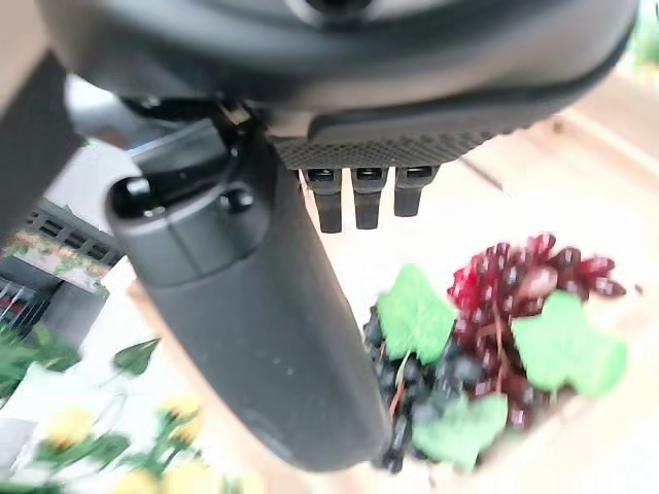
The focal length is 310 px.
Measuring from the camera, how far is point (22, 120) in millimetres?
71

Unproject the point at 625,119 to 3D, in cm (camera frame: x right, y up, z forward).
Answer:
(20.2, 9.2, 20.6)

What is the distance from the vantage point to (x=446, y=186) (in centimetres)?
30.4

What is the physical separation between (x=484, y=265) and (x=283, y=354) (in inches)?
9.10

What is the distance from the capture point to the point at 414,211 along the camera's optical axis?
16.6cm

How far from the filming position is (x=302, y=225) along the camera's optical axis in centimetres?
6.5

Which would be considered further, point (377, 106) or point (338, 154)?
point (338, 154)

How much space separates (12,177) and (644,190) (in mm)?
359

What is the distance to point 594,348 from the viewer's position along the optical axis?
0.191 m

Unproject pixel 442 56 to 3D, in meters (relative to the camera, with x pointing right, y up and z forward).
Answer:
(0.015, 0.026, 0.039)

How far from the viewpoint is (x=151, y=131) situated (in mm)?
50

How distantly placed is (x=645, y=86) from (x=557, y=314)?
0.147 m

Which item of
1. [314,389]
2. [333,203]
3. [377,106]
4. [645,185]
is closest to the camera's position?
[377,106]

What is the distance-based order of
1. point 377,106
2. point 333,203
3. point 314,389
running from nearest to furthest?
1. point 377,106
2. point 314,389
3. point 333,203

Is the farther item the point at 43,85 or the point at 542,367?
the point at 542,367

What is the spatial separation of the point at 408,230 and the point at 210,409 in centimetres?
23.7

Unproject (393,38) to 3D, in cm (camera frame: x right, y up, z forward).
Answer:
(0.8, 2.7, 3.8)

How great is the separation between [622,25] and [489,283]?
0.737ft

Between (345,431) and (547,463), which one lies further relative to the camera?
(547,463)

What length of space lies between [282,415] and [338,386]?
14 millimetres

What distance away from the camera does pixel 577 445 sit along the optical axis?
0.625 feet

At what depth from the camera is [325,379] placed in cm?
7.0

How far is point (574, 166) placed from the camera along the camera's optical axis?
26.2cm
